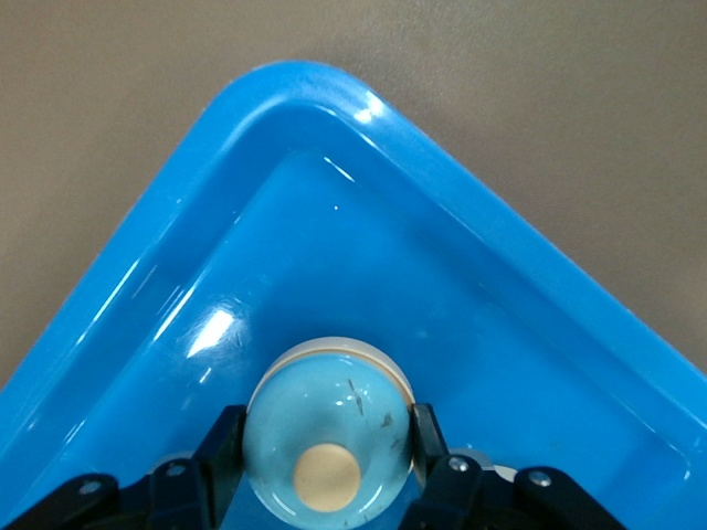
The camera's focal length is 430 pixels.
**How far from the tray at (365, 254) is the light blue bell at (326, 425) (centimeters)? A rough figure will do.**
7 cm

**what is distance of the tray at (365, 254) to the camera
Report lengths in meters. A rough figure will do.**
0.17 m

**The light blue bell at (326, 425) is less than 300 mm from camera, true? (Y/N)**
Y

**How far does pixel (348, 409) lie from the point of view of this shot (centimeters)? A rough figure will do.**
13 cm

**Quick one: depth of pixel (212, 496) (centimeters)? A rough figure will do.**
12 cm

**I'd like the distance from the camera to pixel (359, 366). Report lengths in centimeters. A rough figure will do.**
14 cm

